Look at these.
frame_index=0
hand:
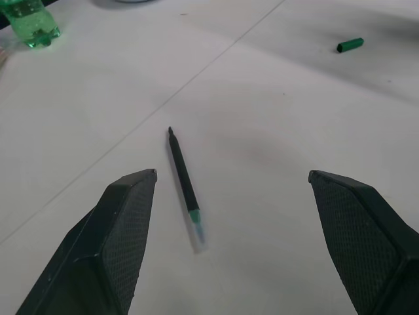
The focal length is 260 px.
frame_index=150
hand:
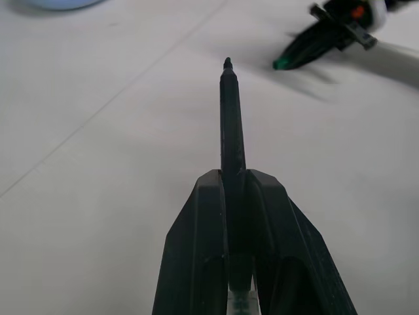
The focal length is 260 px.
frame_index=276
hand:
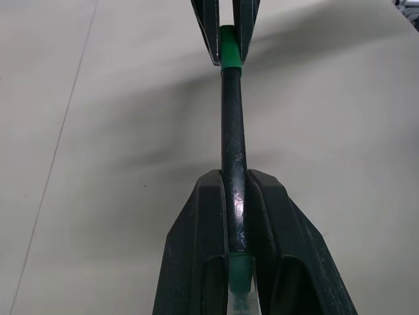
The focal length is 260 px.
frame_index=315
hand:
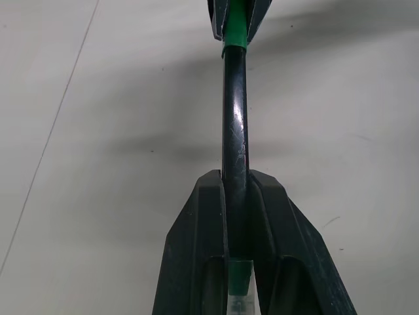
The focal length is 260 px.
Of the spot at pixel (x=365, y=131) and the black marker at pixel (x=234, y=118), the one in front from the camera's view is the black marker at pixel (x=234, y=118).
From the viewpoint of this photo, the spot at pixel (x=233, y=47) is 10.5 cm away.
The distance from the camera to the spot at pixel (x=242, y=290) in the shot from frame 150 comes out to 7.7 cm.
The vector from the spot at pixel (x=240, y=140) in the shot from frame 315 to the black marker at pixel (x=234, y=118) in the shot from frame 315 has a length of 0.9 cm.
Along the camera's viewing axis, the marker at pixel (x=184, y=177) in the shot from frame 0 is 23.4 cm out.
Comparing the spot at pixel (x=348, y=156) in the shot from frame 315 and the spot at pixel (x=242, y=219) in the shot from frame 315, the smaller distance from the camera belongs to the spot at pixel (x=242, y=219) in the shot from frame 315.
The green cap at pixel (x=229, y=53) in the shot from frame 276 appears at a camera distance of 12.0 cm.
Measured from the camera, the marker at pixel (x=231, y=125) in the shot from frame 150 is 10.2 cm away.
